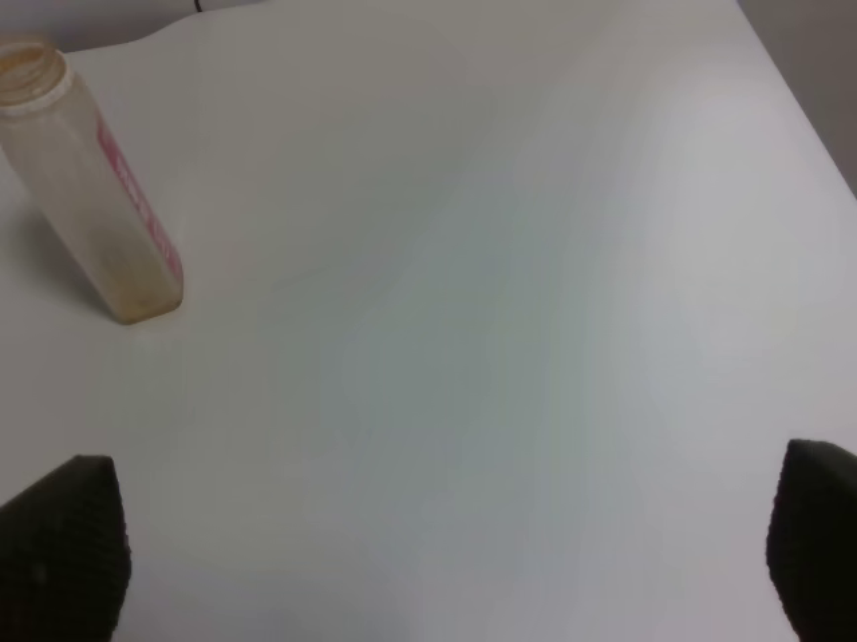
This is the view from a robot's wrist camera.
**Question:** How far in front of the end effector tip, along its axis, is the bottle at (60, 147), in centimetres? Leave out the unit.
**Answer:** 24.7

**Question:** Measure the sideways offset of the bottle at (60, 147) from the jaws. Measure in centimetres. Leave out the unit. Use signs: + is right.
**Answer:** -14.8

